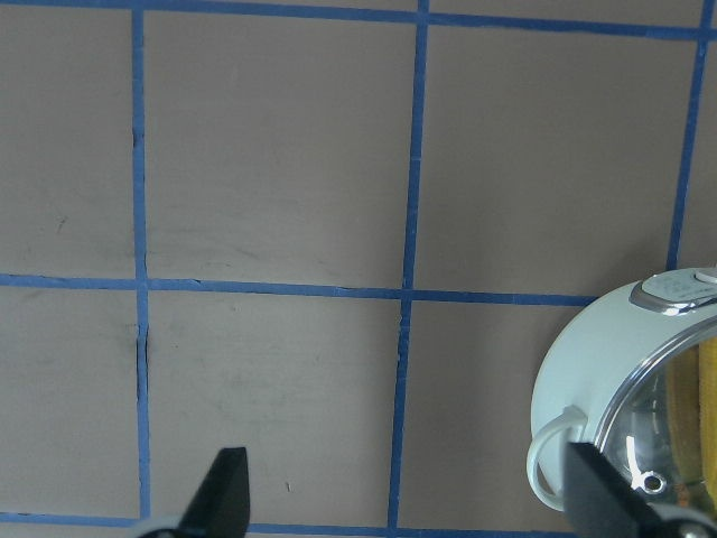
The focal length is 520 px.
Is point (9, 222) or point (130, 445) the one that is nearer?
point (9, 222)

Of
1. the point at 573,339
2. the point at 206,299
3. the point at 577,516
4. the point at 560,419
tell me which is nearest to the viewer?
the point at 577,516

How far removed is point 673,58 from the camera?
1.463 ft

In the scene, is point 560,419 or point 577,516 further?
point 560,419

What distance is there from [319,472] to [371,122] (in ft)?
1.081

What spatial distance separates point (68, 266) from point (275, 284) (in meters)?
0.185

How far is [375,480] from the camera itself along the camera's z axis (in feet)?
1.639

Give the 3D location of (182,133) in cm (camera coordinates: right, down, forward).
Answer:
(-15.7, -11.6, 44.9)

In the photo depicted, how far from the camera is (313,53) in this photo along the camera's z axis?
1.445ft

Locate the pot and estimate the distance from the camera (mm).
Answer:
(583,370), 400 mm

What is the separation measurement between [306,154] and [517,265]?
21.3 centimetres

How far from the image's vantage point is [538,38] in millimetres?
442

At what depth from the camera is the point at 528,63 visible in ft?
1.459

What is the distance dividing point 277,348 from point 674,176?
0.390 meters

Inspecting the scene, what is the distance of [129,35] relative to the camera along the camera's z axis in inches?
17.16

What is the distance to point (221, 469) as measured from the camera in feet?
0.429

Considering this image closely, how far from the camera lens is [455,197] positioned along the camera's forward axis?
18.15 inches

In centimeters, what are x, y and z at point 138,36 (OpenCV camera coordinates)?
(-19.0, -19.5, 43.6)
